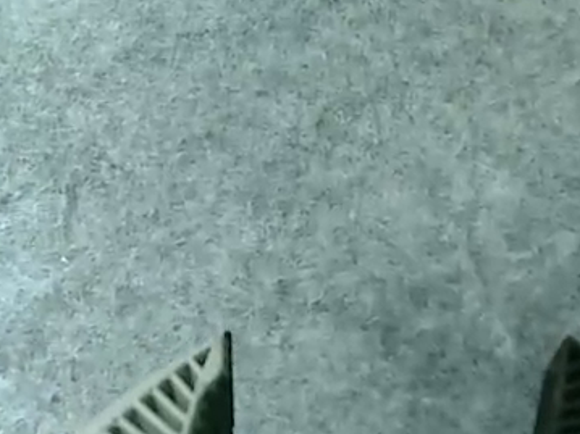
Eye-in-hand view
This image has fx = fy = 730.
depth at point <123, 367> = 0.196 metres.
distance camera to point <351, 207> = 0.198 metres.
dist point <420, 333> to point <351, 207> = 0.039 metres.
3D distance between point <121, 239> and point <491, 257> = 0.102 metres.
